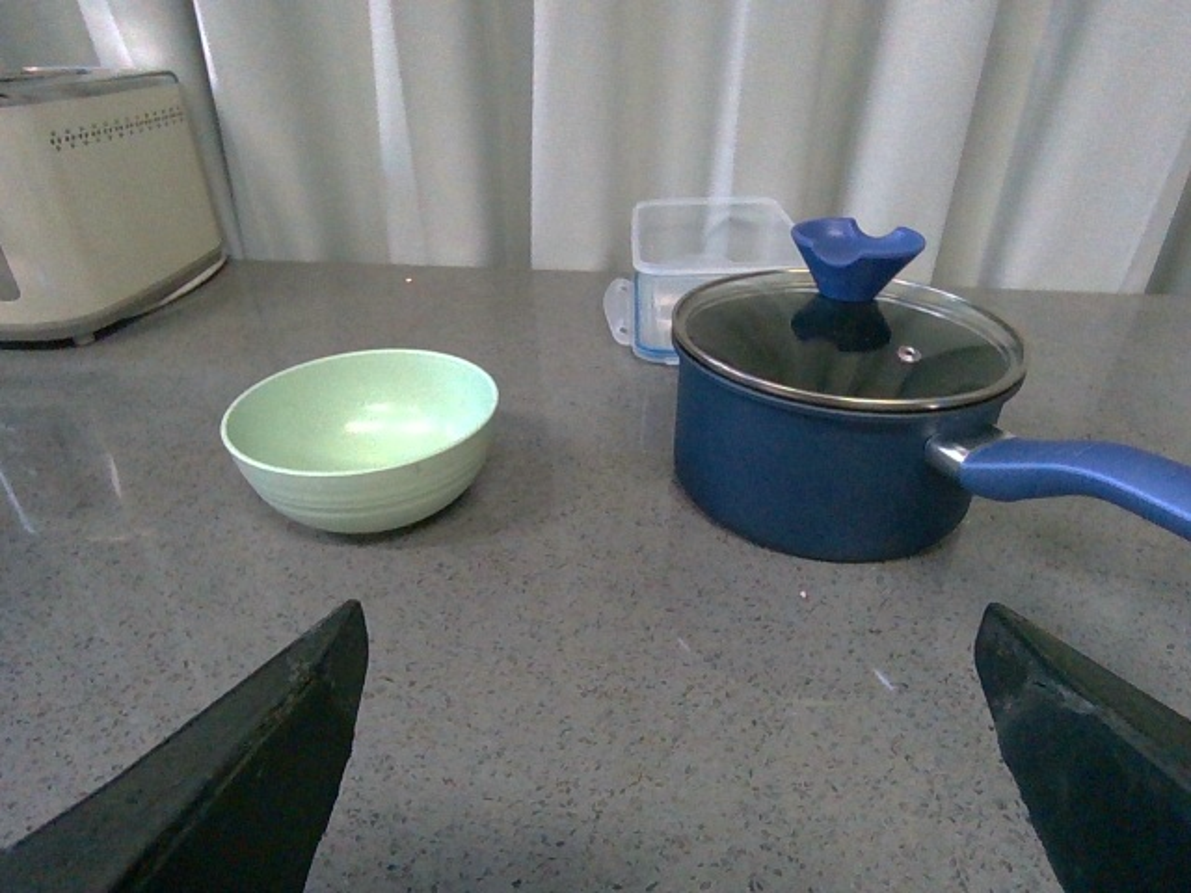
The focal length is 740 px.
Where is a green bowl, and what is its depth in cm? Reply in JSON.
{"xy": [360, 436], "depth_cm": 42.3}
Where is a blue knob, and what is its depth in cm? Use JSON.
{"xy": [858, 259], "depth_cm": 33.1}
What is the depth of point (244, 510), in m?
0.387
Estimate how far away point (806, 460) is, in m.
0.321
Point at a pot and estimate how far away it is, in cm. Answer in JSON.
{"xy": [838, 436], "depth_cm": 30.9}
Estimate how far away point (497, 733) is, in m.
0.266
